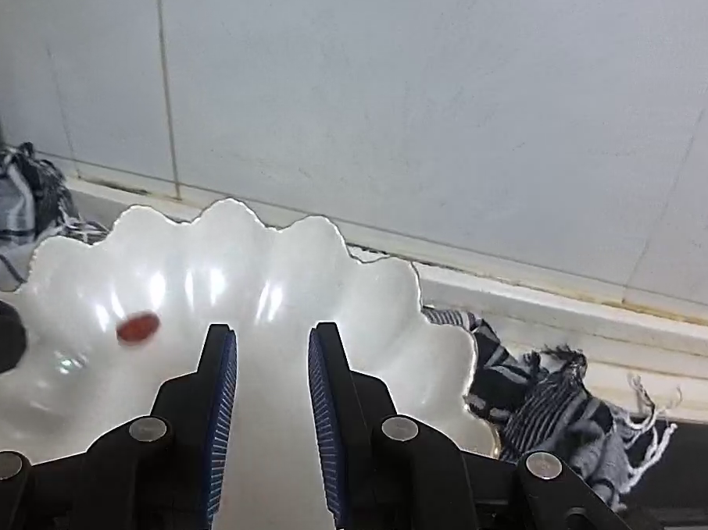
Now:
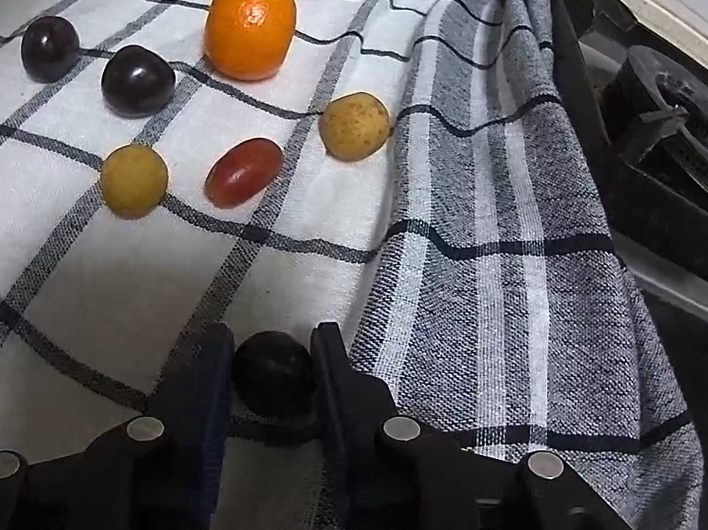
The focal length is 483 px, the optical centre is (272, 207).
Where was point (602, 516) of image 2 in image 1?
on the gripper
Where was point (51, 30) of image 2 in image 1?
out of view
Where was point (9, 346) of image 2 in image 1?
out of view
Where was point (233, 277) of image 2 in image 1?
out of view
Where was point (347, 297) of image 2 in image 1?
out of view
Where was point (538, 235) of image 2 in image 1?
out of view
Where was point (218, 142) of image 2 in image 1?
out of view
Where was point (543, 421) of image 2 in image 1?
out of view
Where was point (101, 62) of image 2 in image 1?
out of view
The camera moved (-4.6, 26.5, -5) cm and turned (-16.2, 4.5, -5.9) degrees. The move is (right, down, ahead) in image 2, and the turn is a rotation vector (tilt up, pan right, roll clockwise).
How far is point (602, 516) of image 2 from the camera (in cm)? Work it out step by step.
In image 1: it moves with the camera, so can't triangulate
Depth ≈ 4.7 cm
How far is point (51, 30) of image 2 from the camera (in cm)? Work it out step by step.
In image 1: out of view, so can't triangulate
Depth ≈ 18.0 cm
